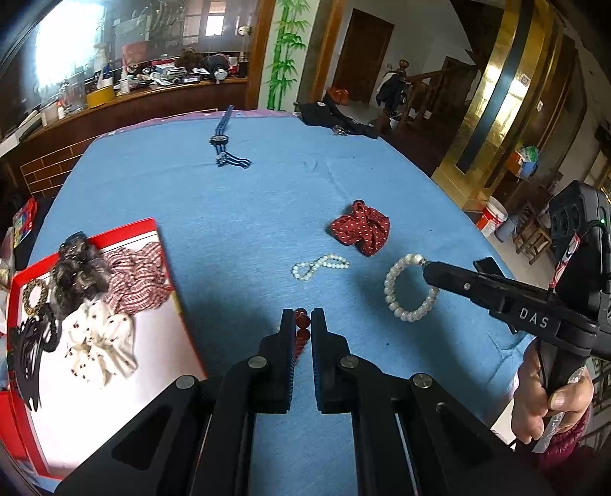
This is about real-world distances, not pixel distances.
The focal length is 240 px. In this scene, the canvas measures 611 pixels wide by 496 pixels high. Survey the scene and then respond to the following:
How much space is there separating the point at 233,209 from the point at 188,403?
0.300 meters

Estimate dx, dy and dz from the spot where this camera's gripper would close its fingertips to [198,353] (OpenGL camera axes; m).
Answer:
(-0.093, -0.052, -0.049)

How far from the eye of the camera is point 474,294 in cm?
13.1

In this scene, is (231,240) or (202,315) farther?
(231,240)

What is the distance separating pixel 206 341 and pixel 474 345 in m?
0.345

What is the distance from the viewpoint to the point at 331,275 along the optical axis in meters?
0.284

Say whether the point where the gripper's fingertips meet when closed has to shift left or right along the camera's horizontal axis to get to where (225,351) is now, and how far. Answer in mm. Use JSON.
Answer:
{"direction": "left", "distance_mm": 75}

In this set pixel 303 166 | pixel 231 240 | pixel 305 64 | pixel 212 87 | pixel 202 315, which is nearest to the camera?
pixel 202 315

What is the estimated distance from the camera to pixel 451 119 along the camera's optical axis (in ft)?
7.470

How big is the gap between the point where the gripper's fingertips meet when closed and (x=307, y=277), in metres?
0.142

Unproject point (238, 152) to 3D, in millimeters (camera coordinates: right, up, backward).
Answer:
(-133, 210, -436)

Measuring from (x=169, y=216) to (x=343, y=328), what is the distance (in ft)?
0.903

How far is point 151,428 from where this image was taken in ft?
0.141

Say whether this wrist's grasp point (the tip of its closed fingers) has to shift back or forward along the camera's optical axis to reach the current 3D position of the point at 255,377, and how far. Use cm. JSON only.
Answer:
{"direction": "back", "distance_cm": 5.8}

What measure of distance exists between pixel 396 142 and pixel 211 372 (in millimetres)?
2948

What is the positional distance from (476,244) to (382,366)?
14.67 inches

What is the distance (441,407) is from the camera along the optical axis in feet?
0.172

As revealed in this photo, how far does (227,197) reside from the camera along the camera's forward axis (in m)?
0.340

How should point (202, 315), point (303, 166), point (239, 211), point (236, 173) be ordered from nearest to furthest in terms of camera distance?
point (202, 315), point (239, 211), point (236, 173), point (303, 166)

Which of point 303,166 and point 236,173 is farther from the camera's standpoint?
point 303,166

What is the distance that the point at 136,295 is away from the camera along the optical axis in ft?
0.595

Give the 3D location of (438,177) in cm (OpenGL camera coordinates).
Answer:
(123.7, 70.9, -181.0)

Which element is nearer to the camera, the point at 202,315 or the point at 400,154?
the point at 202,315

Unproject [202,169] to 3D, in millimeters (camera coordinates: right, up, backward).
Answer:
(-183, 157, -379)

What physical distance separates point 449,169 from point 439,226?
1.768 metres

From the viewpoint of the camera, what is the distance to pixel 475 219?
1820mm

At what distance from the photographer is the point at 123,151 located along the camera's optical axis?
0.384 m
